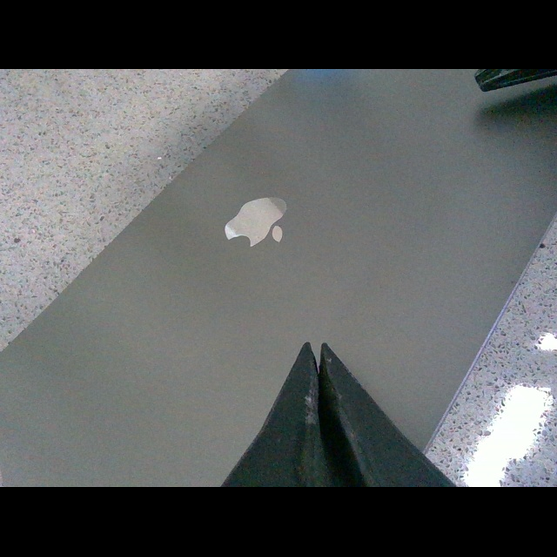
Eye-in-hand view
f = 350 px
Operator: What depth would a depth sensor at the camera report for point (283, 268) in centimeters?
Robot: Roughly 21.9 centimeters.
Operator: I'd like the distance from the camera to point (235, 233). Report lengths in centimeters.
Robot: Roughly 23.2 centimeters.
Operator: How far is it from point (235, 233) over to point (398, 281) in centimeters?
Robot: Roughly 10.9 centimeters.
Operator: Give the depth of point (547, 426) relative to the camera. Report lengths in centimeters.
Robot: Roughly 19.9 centimeters.
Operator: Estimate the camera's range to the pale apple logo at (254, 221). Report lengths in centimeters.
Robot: Roughly 23.4 centimeters.
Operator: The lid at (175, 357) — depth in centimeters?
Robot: Roughly 20.1 centimeters.
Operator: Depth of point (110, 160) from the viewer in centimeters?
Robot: Roughly 26.3 centimeters.
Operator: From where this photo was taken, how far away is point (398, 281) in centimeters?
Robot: Roughly 21.2 centimeters.
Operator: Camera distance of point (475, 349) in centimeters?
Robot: Roughly 20.5 centimeters.
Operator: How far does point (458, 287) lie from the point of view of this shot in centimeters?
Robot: Roughly 21.4 centimeters.
